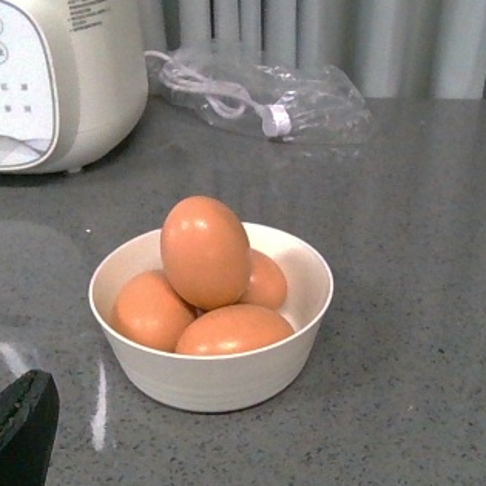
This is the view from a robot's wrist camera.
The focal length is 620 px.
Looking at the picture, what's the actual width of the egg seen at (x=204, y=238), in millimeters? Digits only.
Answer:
41
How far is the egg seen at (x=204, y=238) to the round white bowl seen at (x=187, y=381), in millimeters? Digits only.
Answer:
64
